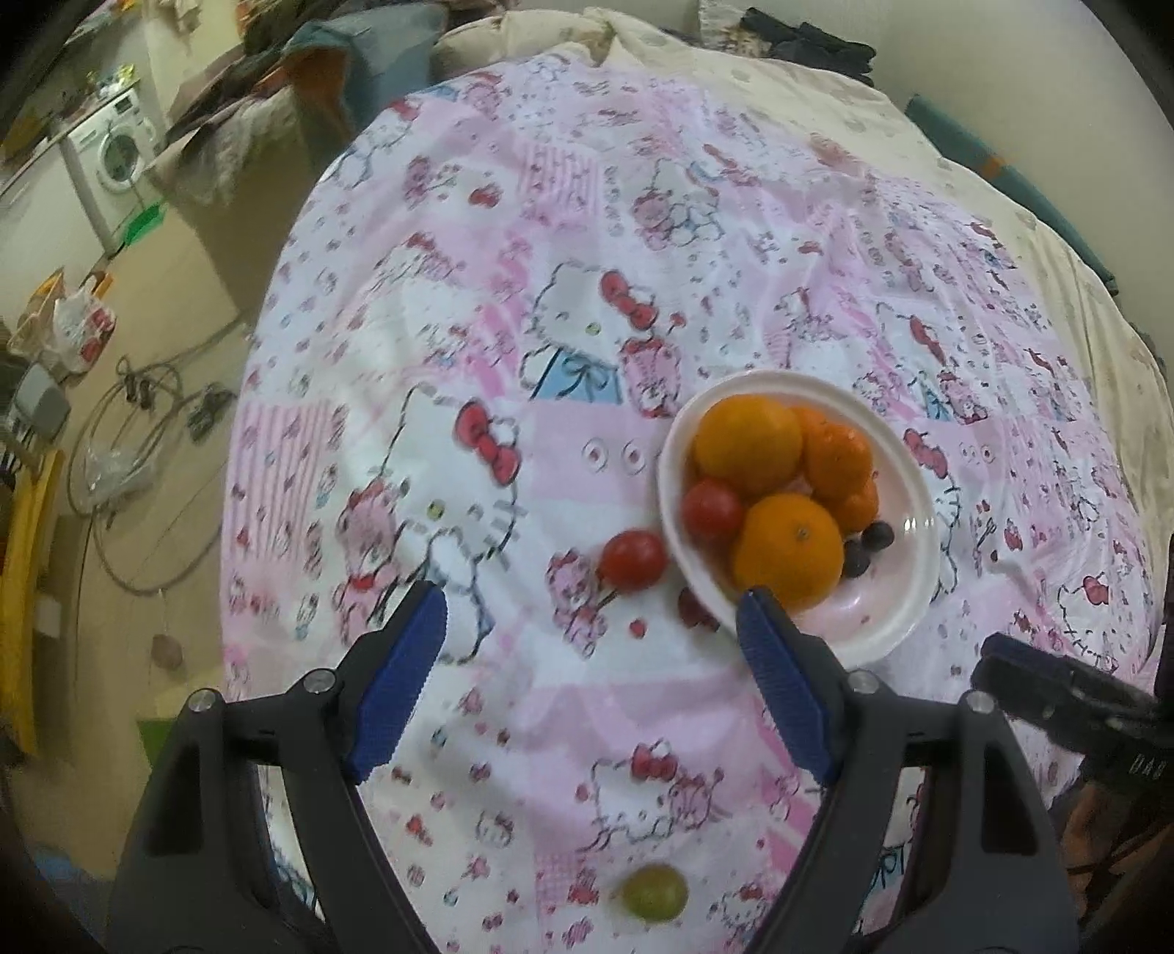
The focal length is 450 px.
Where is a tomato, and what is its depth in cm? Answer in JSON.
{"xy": [710, 511], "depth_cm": 21.9}
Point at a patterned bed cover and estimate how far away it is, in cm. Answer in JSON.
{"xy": [661, 221], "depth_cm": 36.9}
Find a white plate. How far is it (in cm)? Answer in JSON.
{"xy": [914, 602], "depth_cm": 21.4}
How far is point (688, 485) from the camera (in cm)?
24.7
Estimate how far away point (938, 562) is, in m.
0.222
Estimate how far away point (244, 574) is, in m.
0.215
